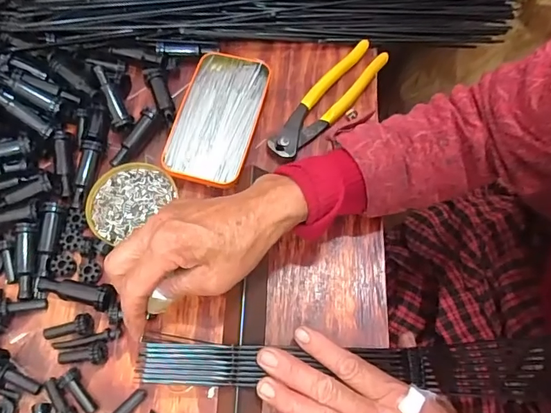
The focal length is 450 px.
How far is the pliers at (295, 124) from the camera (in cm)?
45.1
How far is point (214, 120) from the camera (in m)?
0.433
